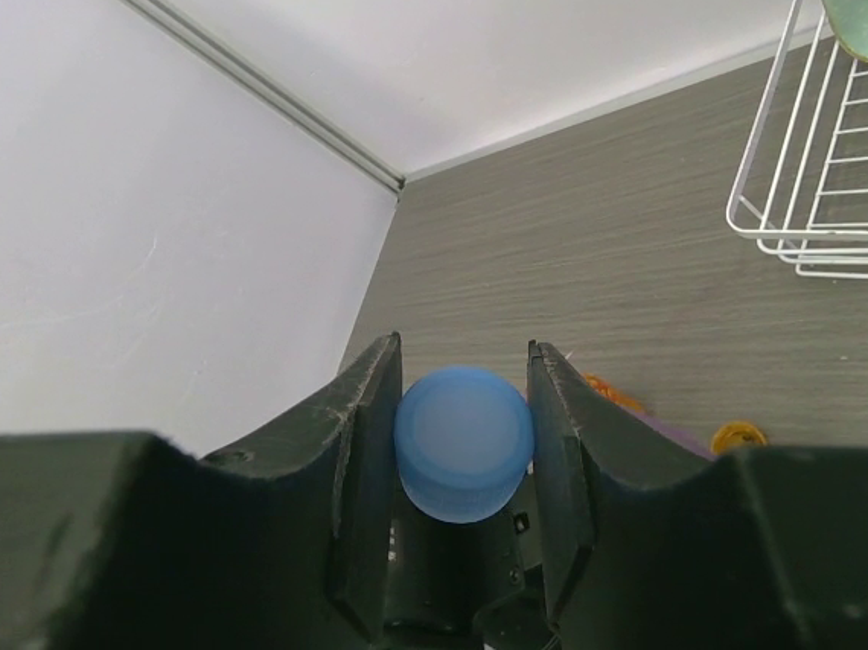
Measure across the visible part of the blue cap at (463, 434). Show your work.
Real size ≈ 3.3 cm
Opposite edges: (463, 367), (463, 522)
Size in pixels = 522 − 367 = 155 px
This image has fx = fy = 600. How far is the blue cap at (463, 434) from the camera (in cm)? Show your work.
Distance = focal length × real size ÷ size in pixels = 600 × 3.3 ÷ 155 = 12.8 cm
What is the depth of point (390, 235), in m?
0.988
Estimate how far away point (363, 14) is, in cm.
75.8
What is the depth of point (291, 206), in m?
0.954
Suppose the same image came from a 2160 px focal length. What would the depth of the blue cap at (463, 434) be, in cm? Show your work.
Distance = focal length × real size ÷ size in pixels = 2160 × 3.3 ÷ 155 = 46.0 cm
